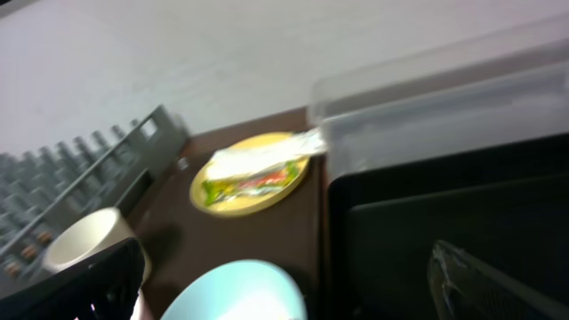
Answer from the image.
> If the cup and the wrapper were swept leftward together in the camera's view, which of the wrapper or the cup would be at the back, liable to be bumped from behind?
[A] the cup
[B] the wrapper
[B] the wrapper
> A curtain is lowered over the photo from its top edge. Which of the wrapper or the cup gets covered first?
[A] the wrapper
[B] the cup
[A] the wrapper
> If the photo were rotated a quarter turn clockwise, would the cup end up nearer the bottom or top?
[A] top
[B] bottom
[A] top
> Which border of the frame, left or right, lies furthest from the black tray located at (427, 221)?
[A] right
[B] left
[B] left
